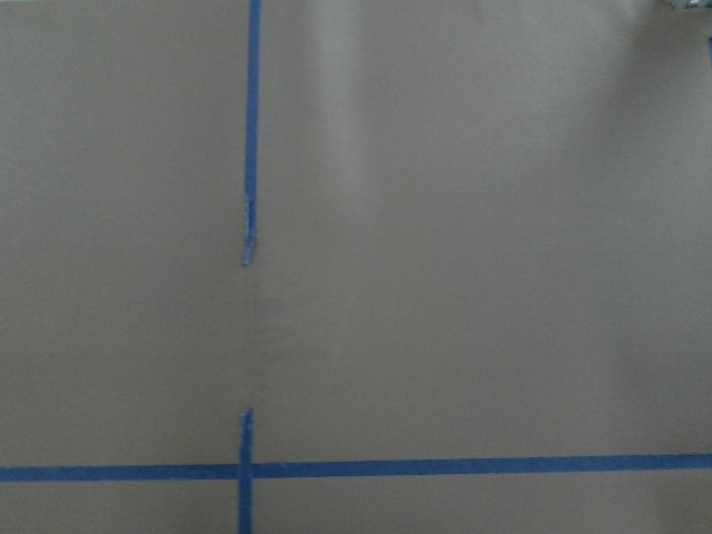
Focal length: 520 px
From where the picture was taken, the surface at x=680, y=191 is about 40.4 cm away.
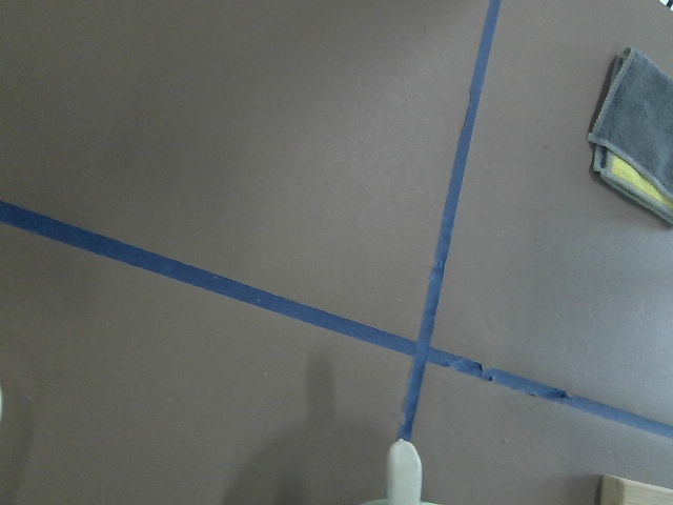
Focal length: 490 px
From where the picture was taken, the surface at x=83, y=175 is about 25.6 cm away.
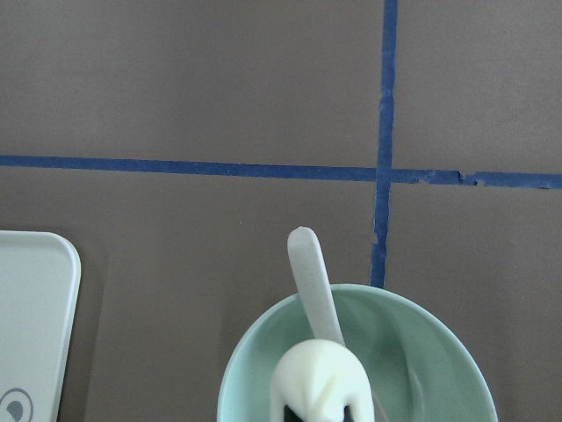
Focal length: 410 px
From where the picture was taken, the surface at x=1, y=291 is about 32.7 cm away.
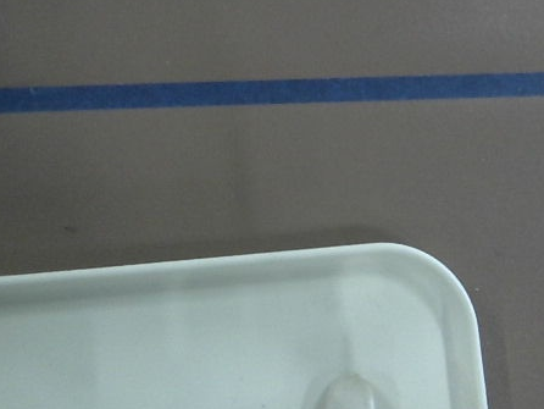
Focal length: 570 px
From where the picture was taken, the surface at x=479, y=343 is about 21.0 cm away.
